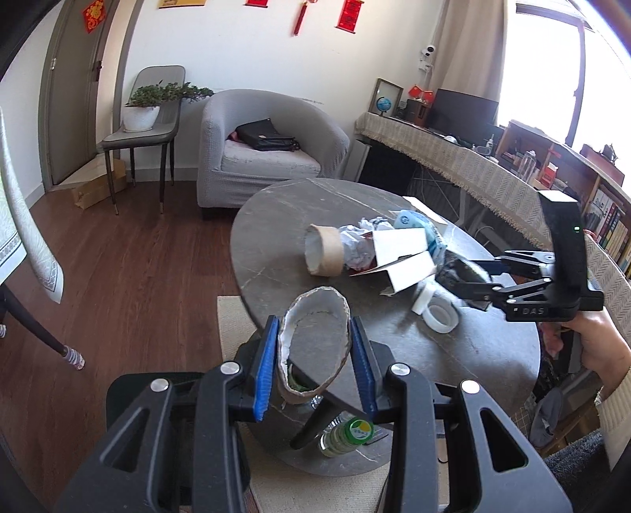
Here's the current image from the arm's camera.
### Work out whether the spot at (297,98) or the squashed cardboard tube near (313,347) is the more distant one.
The spot at (297,98).

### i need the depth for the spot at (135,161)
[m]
Approximately 1.24 metres.

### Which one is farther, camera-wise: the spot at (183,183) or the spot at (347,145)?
The spot at (183,183).

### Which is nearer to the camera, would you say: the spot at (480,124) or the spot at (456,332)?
The spot at (456,332).

